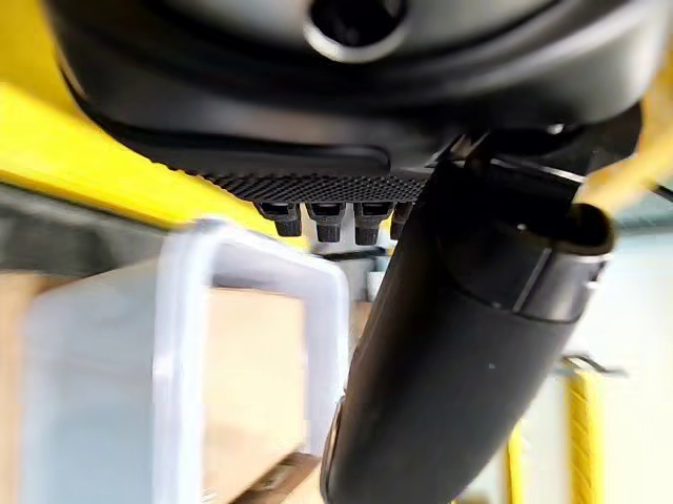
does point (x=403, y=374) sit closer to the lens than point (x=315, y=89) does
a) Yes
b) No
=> b) No
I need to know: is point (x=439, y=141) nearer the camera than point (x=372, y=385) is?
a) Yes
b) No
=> a) Yes
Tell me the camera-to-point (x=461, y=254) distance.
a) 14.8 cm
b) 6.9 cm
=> b) 6.9 cm
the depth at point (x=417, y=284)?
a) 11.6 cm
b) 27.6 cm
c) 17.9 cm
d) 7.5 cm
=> d) 7.5 cm
